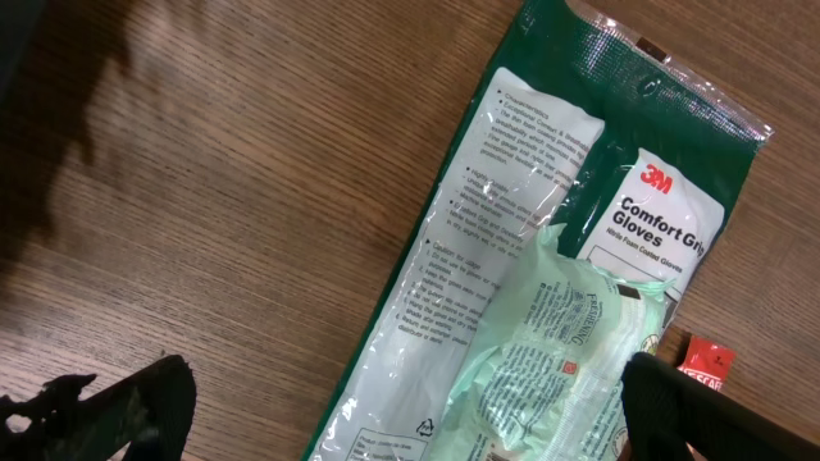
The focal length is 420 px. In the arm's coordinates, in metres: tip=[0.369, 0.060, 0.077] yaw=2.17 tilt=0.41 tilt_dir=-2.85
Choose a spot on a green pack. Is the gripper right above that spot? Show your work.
Green pack: pixel (551, 256)
Going straight down, the gripper lands at: (384, 296)
Error right in the image: about 0.056 m
Error up in the image: about 0.022 m
Image right, in the arm's axes = (cos(yaw), sin(yaw)) = (cos(2.17), sin(2.17)) = (-0.564, 0.826)
Image up, in the arm's axes = (-sin(yaw), cos(yaw)) = (-0.826, -0.564)
Move = error right * image right + error up * image up = 0.056 * (-0.564, 0.826) + 0.022 * (-0.826, -0.564) = (-0.050, 0.034) m
Goal = tip + move = (0.369, 0.060) + (-0.050, 0.034) = (0.319, 0.094) m
Length of the move = sqrt((-0.050)^2 + 0.034^2) = 0.060 m
Lined up (within 0.02 m)? 0.060 >= 0.02, so no
